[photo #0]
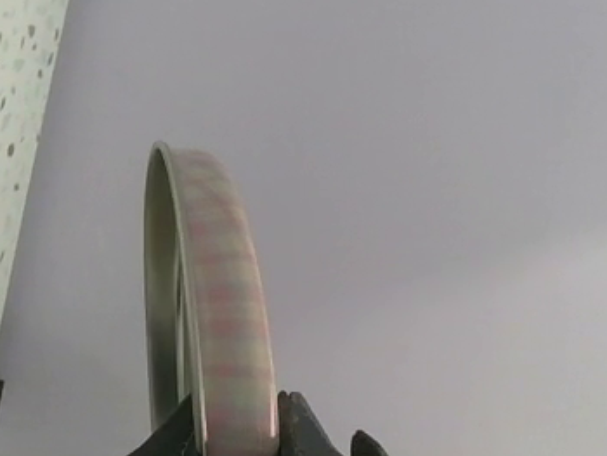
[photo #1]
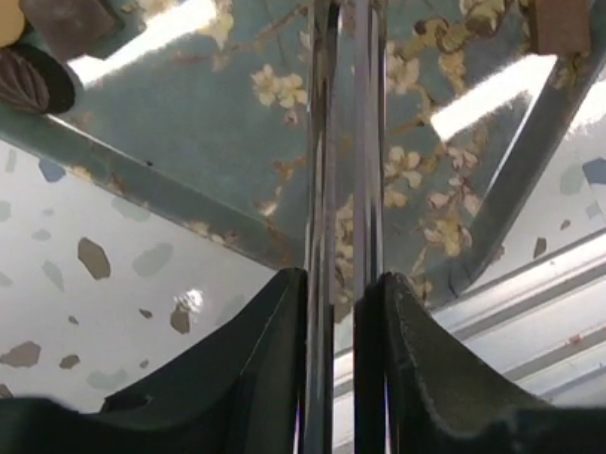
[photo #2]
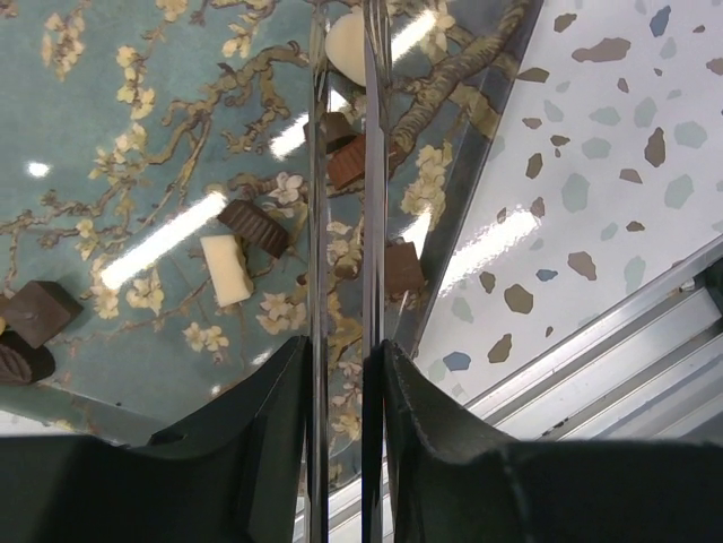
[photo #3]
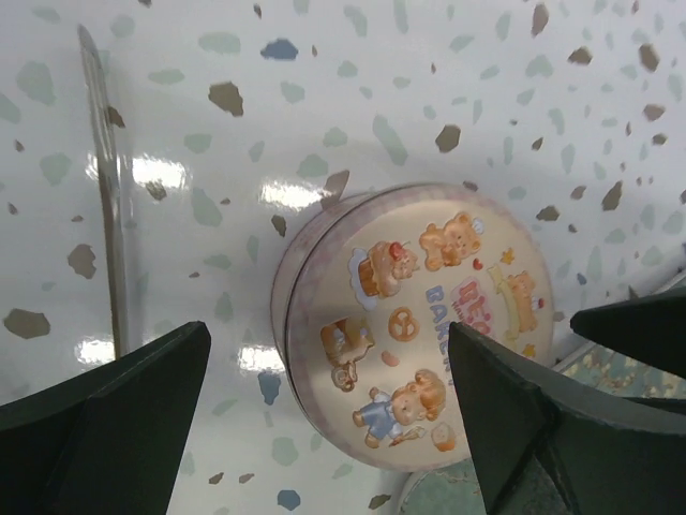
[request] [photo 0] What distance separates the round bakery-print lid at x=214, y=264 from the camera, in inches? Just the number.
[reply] 4.7
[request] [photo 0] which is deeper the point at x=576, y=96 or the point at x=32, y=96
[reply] point at x=576, y=96
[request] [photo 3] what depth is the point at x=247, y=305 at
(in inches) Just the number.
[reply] 9.0
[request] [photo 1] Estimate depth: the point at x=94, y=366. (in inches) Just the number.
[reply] 11.4
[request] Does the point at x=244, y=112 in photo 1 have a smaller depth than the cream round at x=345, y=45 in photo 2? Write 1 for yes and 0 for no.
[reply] 0
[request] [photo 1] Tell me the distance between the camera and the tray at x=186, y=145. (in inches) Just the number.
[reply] 9.9
